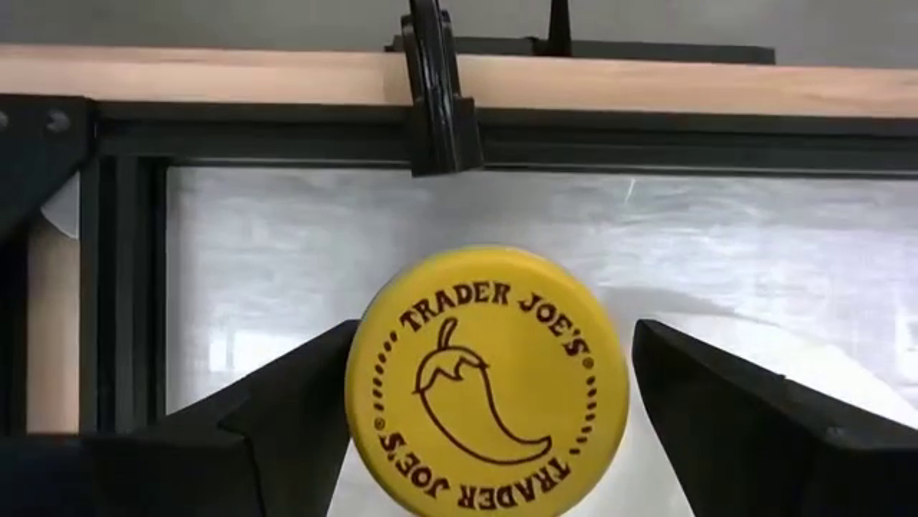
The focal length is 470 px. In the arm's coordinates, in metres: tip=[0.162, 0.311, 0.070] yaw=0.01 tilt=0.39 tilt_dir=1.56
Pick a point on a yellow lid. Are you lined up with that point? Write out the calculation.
Yellow lid: pixel (485, 388)
Going straight down, the gripper lands at: (505, 343)
Offset right in the image ≈ -0.006 m
Offset up in the image ≈ -0.003 m
Image right, in the arm's axes = (cos(yaw), sin(yaw)) = (cos(0.01), sin(0.01)) = (1.000, 0.010)
Image up, in the arm's axes = (-sin(yaw), cos(yaw)) = (-0.010, 1.000)
Move = offset right × image right + offset up × image up = -0.006 × (1.000, 0.010) + (-0.003) × (-0.010, 1.000) = (-0.006, -0.003) m
New position = tip + move = (0.162, 0.311) + (-0.006, -0.003) = (0.156, 0.308) m
Length of the move = √((-0.006)² + (-0.003)²) = 0.007 m
Lined up (within 0.02 m)? 0.007 < 0.02, so yes
